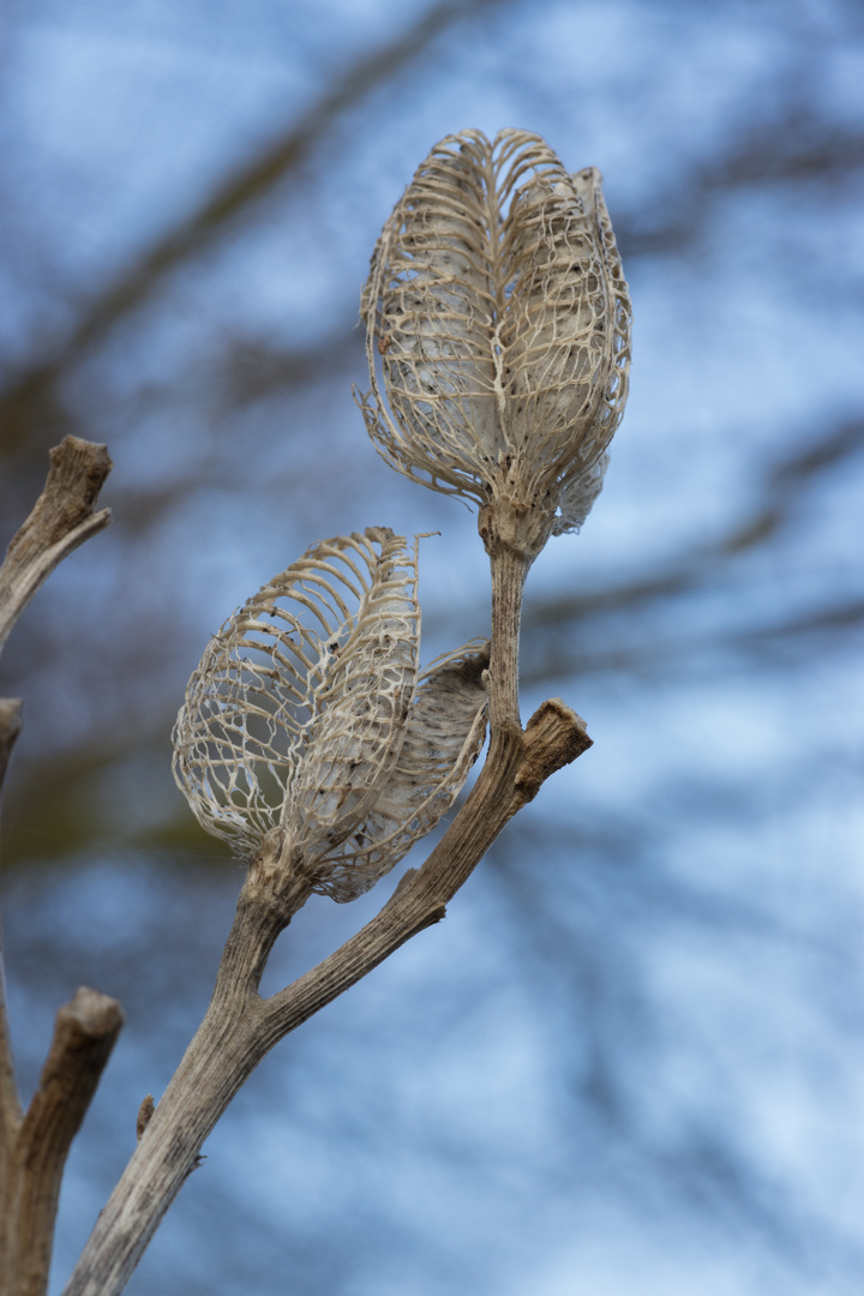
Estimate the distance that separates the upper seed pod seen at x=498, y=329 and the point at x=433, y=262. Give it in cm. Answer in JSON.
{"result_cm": 1.6}
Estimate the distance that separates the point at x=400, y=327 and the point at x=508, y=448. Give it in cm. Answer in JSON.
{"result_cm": 2.4}
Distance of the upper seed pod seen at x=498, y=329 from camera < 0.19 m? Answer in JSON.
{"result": false}
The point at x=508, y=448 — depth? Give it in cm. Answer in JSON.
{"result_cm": 23.3}
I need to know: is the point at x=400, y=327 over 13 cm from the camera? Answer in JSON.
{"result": true}
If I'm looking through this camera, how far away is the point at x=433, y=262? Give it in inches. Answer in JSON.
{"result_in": 9.6}
